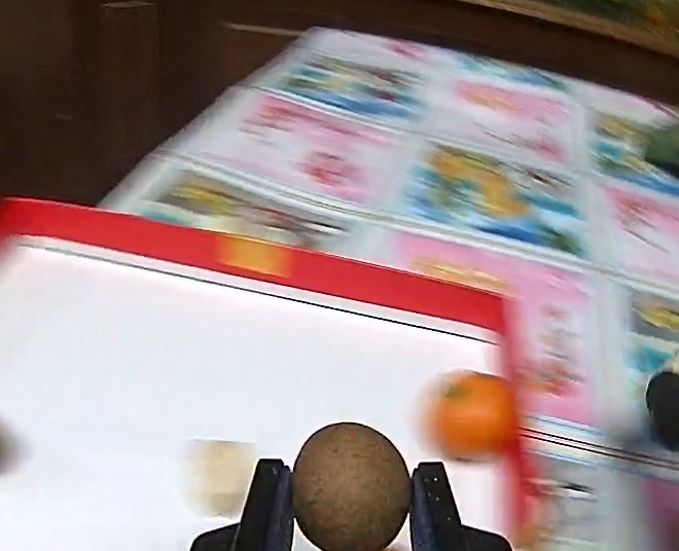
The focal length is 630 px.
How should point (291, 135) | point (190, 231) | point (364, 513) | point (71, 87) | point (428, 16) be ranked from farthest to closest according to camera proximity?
point (71, 87), point (428, 16), point (291, 135), point (190, 231), point (364, 513)

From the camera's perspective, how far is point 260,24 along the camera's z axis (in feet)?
4.483

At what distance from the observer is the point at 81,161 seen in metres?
1.517

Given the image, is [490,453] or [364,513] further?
[490,453]

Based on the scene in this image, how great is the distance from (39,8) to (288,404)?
1.421 metres

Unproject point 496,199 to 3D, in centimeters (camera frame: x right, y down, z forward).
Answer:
(11.0, -5.4, 43.7)

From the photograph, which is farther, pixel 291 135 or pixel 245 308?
pixel 291 135

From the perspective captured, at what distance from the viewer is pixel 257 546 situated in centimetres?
8.8

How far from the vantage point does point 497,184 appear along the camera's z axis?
1.498ft

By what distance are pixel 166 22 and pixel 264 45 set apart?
0.254m

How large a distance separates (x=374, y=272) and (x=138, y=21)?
4.345 ft

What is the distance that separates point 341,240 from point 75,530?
0.756 feet

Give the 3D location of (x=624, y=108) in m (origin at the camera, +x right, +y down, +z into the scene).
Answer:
(0.301, -0.181, 0.610)

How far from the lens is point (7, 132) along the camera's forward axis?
4.958ft

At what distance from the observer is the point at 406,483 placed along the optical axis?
113 millimetres

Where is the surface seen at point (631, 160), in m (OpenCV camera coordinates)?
(0.269, -0.109, 0.540)

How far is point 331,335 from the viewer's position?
11.56 inches

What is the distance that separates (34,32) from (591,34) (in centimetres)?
126.7

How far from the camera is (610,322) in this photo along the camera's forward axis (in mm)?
338

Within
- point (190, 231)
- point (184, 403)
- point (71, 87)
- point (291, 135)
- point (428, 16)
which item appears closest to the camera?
point (184, 403)

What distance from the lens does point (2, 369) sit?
0.243m

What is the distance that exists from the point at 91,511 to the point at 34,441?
4.0 cm
